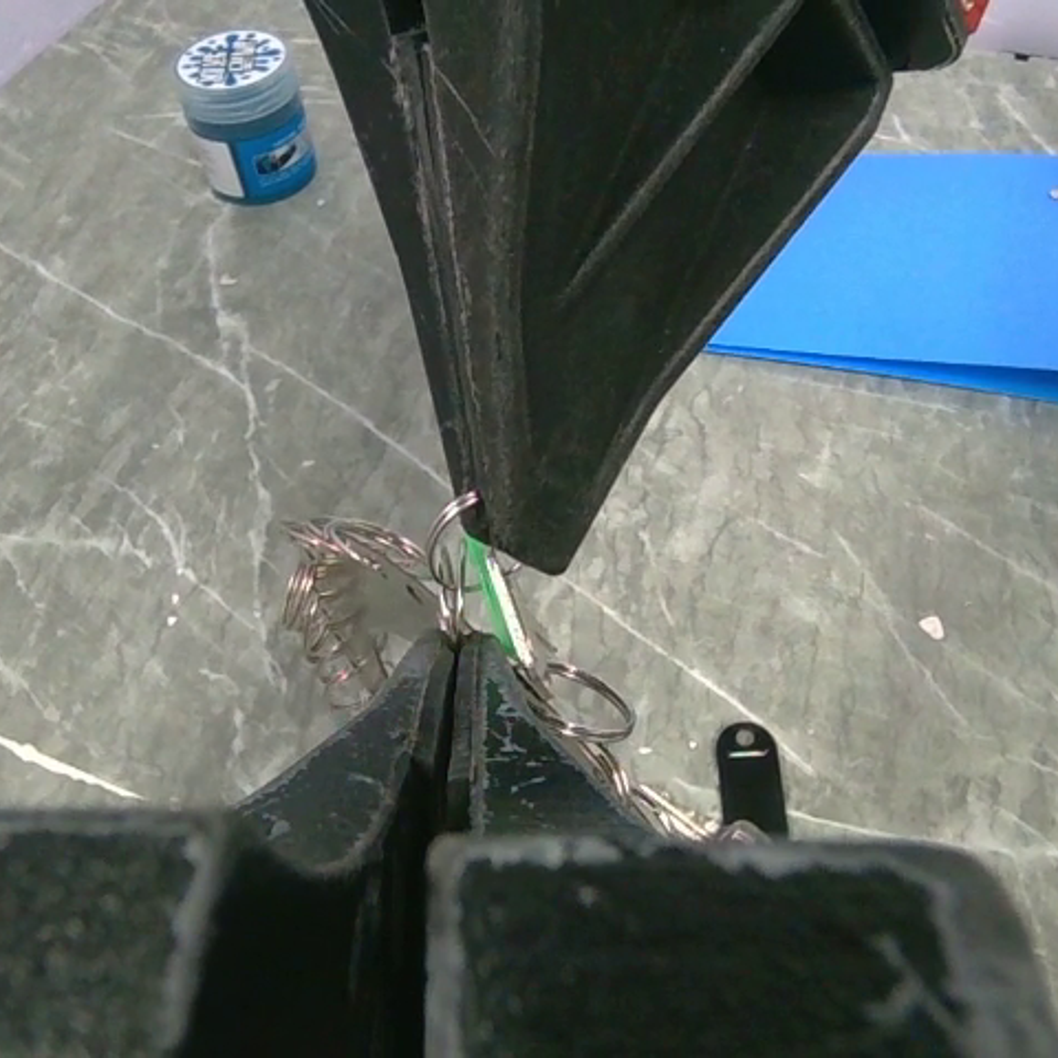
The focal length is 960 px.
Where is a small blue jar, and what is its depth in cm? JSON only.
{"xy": [241, 93], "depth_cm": 49.5}
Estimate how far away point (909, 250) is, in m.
0.48
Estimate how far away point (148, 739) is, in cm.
36.4
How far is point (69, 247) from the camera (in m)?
0.53
